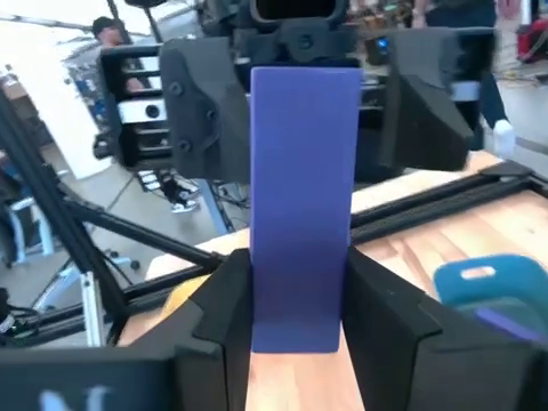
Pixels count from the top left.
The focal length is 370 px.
measured distance the spot at [344, 183] to the blue tub at pixel [504, 290]: 42.1cm
the blue tub at pixel [504, 290] distance to camera: 41.8cm
depth of the spot at [340, 248]: 9.4cm
